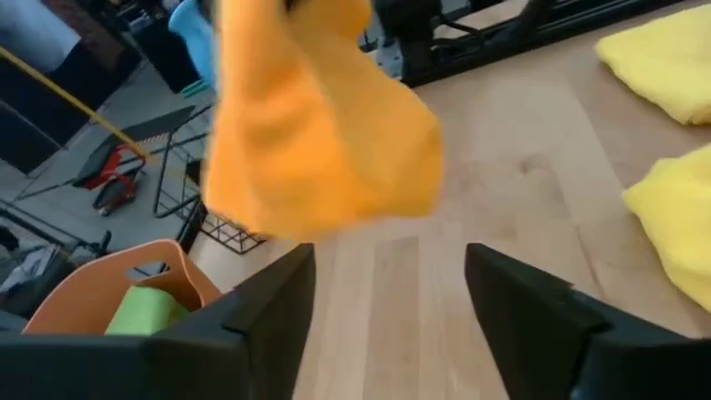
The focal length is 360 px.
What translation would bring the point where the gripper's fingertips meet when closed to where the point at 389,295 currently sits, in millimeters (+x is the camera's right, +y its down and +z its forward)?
(20, 70, 241)

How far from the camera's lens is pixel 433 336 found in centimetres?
30.6

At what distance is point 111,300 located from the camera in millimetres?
401

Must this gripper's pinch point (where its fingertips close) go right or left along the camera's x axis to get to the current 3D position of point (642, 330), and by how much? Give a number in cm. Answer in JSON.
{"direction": "right", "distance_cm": 3.6}

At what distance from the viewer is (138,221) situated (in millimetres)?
2534

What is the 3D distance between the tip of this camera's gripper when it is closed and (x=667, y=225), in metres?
0.25

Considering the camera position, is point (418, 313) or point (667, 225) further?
point (418, 313)

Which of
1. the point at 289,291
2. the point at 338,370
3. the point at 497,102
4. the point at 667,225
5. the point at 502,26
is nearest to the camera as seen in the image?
the point at 289,291

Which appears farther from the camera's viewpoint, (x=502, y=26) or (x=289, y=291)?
(x=502, y=26)

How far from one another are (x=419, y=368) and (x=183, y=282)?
0.829 feet

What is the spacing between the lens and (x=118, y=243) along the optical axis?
2.45 metres

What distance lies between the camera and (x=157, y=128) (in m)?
3.67

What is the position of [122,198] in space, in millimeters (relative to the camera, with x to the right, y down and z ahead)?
(-1864, -41, 2823)

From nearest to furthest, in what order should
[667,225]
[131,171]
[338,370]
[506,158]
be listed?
[667,225], [338,370], [506,158], [131,171]

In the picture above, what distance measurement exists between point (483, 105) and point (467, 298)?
274 mm

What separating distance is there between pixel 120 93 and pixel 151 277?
601.8 centimetres

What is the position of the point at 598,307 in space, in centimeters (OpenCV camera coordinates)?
(4.4, 1.9, 6.6)

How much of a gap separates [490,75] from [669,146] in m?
0.24

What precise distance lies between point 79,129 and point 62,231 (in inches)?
97.01

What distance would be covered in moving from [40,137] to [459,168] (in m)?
5.26

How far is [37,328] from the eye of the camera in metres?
0.36

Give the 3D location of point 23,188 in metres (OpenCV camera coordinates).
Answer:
(-3.413, -0.155, 3.631)

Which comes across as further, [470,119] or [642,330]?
[470,119]

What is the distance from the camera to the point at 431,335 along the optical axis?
1.008 feet

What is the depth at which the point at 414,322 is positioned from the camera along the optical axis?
0.32 metres

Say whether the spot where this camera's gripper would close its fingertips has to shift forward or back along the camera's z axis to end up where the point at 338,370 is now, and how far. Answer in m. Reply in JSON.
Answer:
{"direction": "forward", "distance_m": 0.213}

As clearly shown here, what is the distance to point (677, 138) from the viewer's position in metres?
0.33
